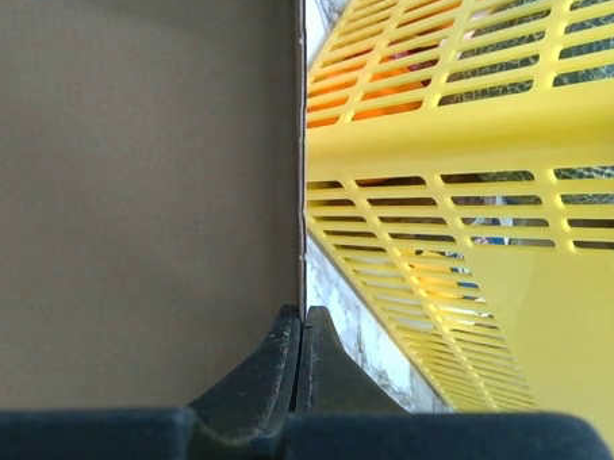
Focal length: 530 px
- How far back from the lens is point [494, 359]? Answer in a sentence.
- Point [494, 359] has a depth from the camera of 14.4 inches.
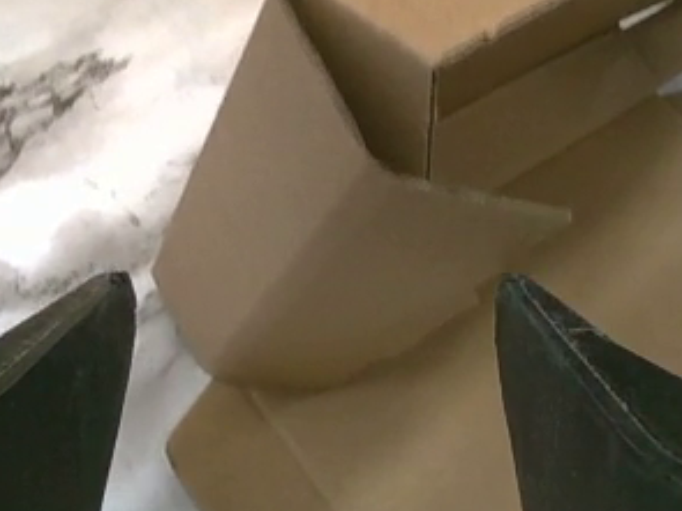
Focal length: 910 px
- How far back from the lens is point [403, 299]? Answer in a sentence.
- Point [403, 299] has a depth from the camera of 7.7 inches.
